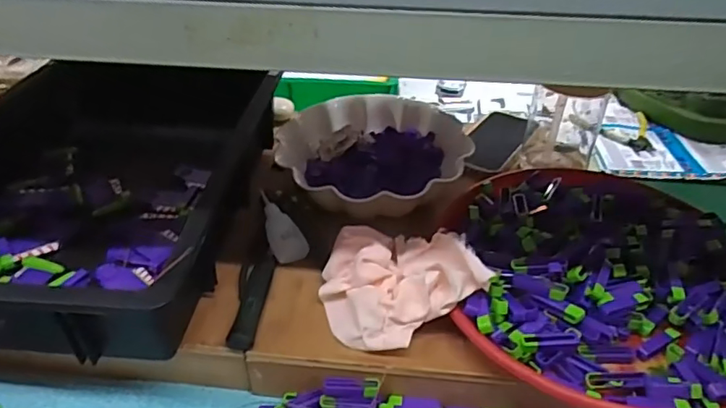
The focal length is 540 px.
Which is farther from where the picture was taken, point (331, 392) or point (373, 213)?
point (373, 213)

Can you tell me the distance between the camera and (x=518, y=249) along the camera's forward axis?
497 millimetres

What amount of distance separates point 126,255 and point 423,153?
13.66 inches

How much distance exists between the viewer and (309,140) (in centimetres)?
66.6

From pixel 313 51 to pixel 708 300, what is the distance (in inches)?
15.59

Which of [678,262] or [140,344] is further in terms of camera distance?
[678,262]

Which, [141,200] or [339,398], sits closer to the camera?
[339,398]

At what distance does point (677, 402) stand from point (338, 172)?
1.292ft

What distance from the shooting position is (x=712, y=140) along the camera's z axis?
88.5 cm

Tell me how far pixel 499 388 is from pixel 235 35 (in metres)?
0.345

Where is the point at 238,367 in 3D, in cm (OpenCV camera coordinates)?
(-10.8, 14.2, 46.8)

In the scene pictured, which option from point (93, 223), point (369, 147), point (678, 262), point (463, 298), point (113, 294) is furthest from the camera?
point (369, 147)

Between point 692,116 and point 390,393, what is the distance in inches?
27.88

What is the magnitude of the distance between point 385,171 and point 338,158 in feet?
0.198

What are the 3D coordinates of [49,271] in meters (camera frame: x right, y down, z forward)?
(-0.301, 0.065, 0.517)

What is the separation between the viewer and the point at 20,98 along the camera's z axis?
64.1 cm

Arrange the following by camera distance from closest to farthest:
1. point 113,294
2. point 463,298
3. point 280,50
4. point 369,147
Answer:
point 280,50 < point 113,294 < point 463,298 < point 369,147

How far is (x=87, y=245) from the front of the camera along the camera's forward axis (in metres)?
0.548

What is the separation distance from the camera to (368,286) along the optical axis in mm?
468

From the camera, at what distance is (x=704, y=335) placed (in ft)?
1.498

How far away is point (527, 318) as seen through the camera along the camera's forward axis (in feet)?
1.480

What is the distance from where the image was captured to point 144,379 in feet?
1.662

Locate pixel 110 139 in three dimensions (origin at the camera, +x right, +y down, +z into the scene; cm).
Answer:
(-33.6, -8.5, 71.9)
